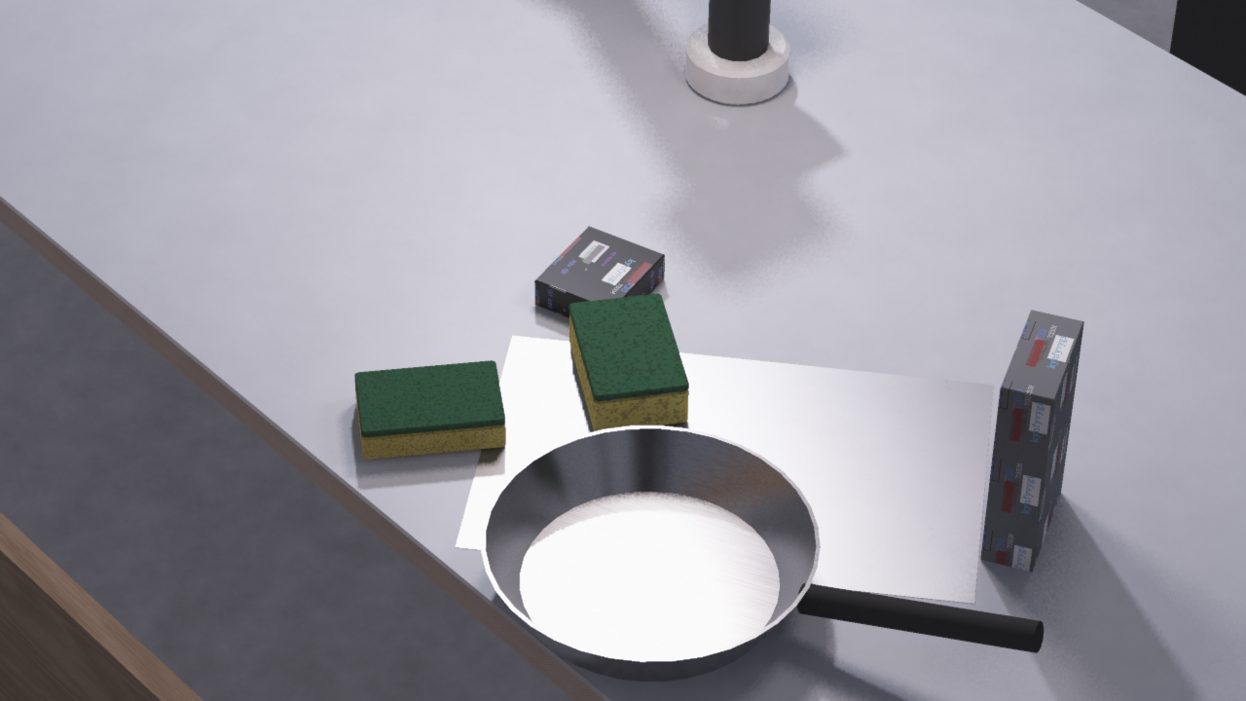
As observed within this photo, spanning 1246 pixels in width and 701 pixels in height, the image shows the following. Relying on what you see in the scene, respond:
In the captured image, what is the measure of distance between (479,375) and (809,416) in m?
0.253

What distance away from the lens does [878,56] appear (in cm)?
273.8

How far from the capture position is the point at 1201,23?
409.4 cm

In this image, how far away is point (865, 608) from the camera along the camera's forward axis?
2149 millimetres

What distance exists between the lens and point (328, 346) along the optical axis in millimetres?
2434

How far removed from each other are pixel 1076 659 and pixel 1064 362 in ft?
0.683

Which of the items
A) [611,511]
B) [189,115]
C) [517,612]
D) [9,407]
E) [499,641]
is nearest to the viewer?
[517,612]

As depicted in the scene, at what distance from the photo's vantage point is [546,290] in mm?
2457

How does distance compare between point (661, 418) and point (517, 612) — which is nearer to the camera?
point (517, 612)

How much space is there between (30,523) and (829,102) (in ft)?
4.358

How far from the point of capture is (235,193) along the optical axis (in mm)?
2581

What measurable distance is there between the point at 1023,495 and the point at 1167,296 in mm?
353

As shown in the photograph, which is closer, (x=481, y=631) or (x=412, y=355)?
(x=412, y=355)

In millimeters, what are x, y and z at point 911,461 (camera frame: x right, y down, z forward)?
(216, 83, 2337)

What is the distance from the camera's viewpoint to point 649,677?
215.3 centimetres

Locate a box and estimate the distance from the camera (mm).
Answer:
(598, 272), 2465 mm

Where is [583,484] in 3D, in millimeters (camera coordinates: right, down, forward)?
(-29, 98, 2292)

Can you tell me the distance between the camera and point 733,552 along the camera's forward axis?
7.401 ft
